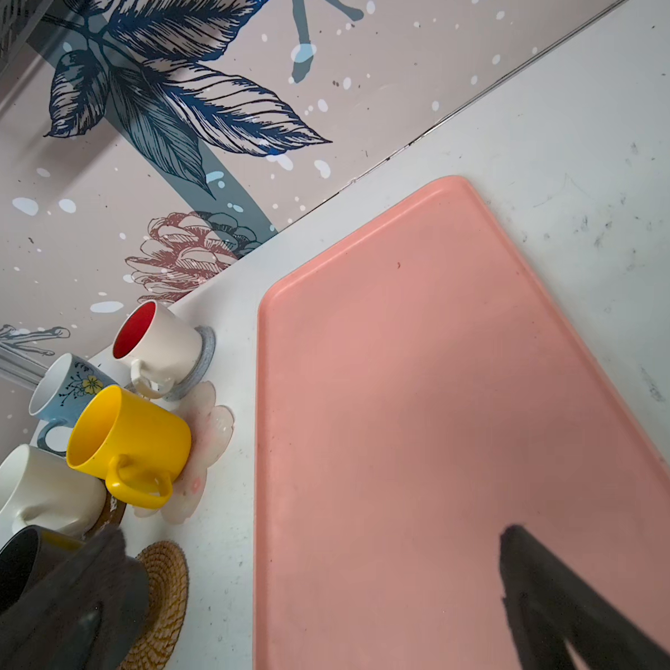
Q: Planning a pinch grasp on the white cup at <156, 343>: how wide is it? Roughly is fine. Spell it out.
A: one hundred nine millimetres
Q: Give an estimate of the overall length of the yellow cup at <130, 443>. Roughly is fine. Spell it out.
A: one hundred twenty millimetres
Q: Give me the depth of the tray at <446, 422>. Roughly is fine. Spell it out.
A: two hundred seventy-two millimetres
Q: Distance from the mug at <37, 492> to the white cup at <156, 343>? Roughly is fine. Spell it out.
A: one hundred eighty-four millimetres
Q: what depth is the yellow cup at <130, 443> at
Roughly is fine. Spell it out.
A: three hundred sixty-one millimetres
